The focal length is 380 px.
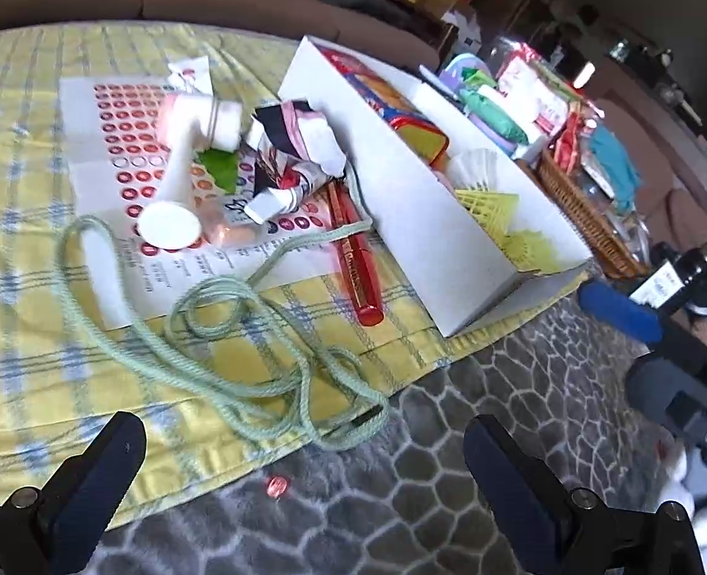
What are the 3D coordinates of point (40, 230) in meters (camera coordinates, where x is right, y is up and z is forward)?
(-0.161, 0.033, 0.149)

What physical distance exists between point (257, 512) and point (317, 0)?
153.3 centimetres

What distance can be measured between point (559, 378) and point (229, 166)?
1.063 ft

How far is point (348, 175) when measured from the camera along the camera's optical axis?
27.3 cm

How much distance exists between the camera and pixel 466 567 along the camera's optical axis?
0.154 meters

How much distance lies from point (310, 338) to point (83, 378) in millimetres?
112

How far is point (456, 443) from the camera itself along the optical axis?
20.3cm

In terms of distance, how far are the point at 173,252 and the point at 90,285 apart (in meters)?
0.050

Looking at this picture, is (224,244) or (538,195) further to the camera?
(538,195)

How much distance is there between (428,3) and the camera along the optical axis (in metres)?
1.707

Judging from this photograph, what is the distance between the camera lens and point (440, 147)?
0.302 metres

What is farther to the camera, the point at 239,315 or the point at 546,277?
the point at 546,277

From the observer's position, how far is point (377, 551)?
0.465 ft

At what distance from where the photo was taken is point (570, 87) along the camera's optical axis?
71.4cm

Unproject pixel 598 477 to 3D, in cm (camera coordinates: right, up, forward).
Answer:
(22.2, -15.9, 25.5)

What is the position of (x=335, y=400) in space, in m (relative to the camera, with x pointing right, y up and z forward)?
(-0.008, -0.054, 0.180)

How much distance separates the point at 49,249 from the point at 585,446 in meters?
0.407

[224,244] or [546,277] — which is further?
[546,277]

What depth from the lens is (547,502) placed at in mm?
67

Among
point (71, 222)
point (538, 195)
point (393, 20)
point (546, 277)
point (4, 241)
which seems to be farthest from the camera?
point (393, 20)

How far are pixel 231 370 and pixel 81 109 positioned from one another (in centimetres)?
23.4

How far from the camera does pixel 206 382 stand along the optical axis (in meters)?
0.152

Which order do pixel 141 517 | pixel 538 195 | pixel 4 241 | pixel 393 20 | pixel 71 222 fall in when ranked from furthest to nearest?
pixel 393 20 > pixel 538 195 > pixel 71 222 > pixel 4 241 > pixel 141 517
